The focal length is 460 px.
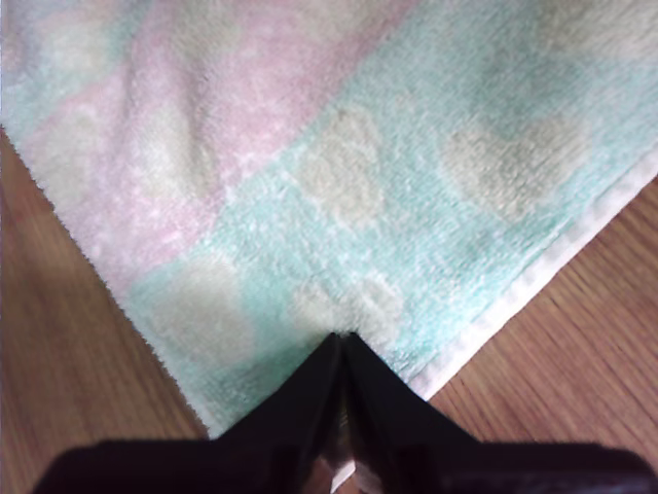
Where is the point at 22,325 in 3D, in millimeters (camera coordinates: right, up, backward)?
(-117, -28, -174)

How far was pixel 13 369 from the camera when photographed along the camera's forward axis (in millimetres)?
172

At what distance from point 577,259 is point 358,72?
8.1 centimetres

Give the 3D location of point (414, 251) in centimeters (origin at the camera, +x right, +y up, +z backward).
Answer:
(2.1, -0.1, -12.5)

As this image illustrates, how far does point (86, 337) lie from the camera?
0.164 metres

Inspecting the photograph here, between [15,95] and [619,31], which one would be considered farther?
[15,95]

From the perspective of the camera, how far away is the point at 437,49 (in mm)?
133

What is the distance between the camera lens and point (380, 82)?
0.137m

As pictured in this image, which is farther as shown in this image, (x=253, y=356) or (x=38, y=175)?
(x=38, y=175)

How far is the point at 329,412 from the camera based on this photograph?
0.330 feet

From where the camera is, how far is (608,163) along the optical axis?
114 millimetres

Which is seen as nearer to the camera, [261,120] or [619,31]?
[619,31]

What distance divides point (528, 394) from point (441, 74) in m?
0.090

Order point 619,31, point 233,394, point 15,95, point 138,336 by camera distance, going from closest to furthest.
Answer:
point 619,31 → point 233,394 → point 138,336 → point 15,95

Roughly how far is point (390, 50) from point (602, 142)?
6.3 cm

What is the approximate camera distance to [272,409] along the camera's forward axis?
0.288 feet

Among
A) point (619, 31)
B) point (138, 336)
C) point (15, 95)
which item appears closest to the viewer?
point (619, 31)

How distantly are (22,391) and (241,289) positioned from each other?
98 millimetres

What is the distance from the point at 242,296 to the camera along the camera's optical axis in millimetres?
140

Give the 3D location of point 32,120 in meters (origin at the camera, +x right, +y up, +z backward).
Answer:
(-0.117, 0.050, -0.180)

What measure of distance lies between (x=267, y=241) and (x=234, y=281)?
16 millimetres

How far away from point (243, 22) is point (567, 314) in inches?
5.28

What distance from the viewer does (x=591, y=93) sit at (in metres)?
0.116
